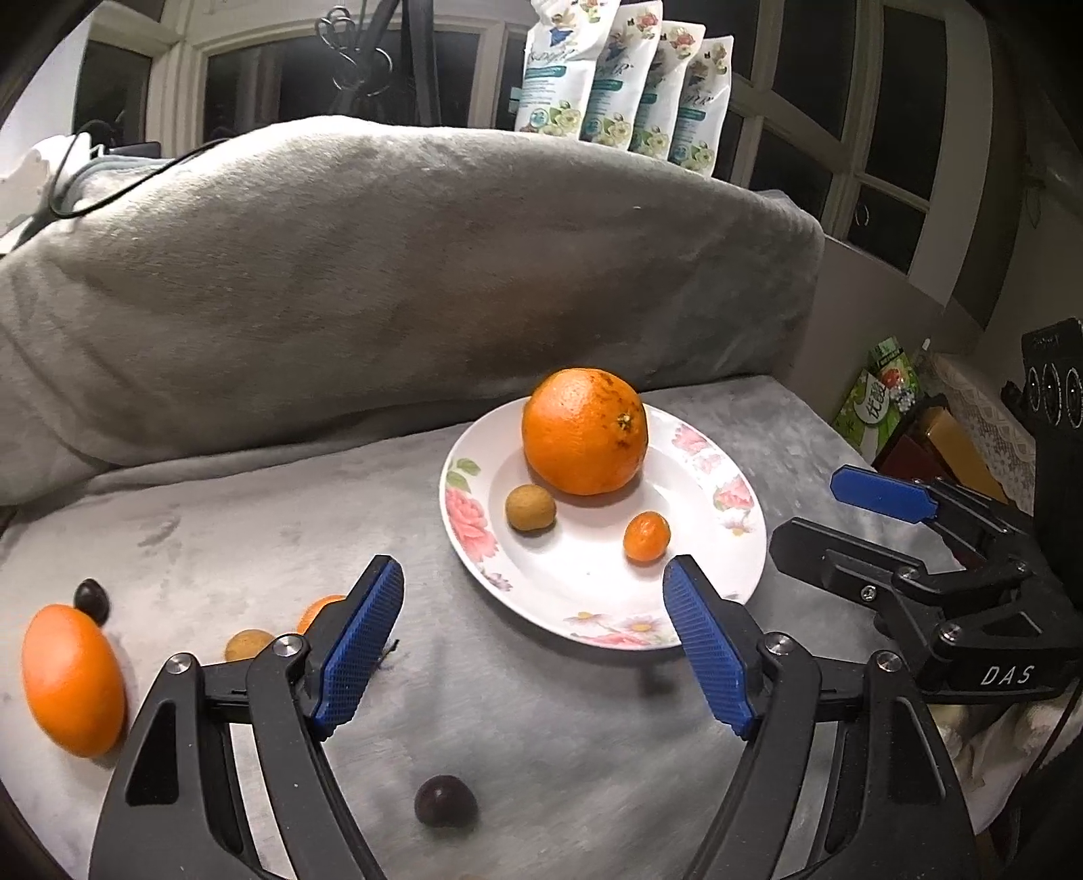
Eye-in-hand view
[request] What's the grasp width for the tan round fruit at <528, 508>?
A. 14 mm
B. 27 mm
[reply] B. 27 mm
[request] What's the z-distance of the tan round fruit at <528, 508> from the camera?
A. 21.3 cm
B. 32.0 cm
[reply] A. 21.3 cm
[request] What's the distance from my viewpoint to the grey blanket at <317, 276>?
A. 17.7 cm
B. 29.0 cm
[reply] A. 17.7 cm
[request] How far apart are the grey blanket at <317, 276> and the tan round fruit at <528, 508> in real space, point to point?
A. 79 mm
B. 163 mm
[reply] B. 163 mm
